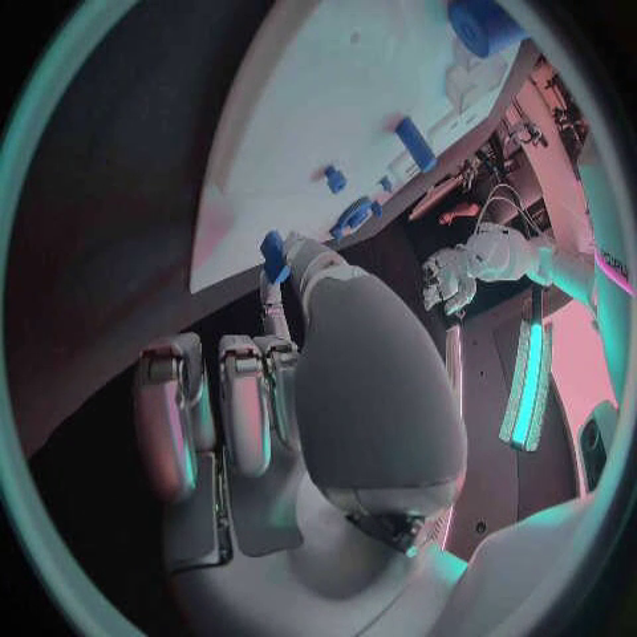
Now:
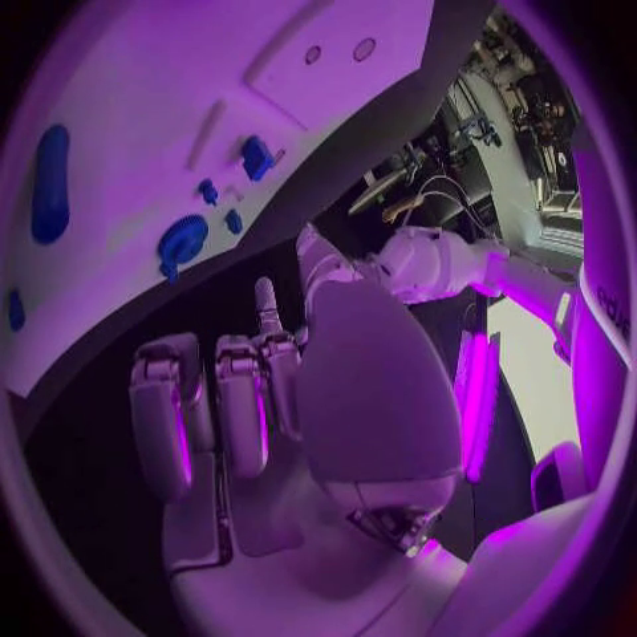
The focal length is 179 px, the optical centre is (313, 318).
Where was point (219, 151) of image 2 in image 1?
[406, 163]
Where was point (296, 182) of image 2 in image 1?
[405, 188]
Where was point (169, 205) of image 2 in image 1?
[369, 183]
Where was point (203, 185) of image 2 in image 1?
[384, 178]
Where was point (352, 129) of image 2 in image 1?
[445, 154]
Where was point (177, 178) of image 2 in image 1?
[383, 170]
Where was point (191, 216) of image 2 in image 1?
[367, 196]
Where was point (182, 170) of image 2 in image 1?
[387, 166]
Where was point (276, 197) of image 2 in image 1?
[392, 197]
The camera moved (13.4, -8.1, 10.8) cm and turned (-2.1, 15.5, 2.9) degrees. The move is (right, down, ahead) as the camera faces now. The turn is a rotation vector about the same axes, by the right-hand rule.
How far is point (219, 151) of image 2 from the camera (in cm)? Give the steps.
In image 1: (406, 163)
Lens distortion: too large to triangulate
Estimated depth ≈ 10.2 cm
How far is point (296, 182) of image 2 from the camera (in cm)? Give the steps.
In image 1: (405, 188)
Lens distortion: too large to triangulate
Estimated depth ≈ 27.6 cm
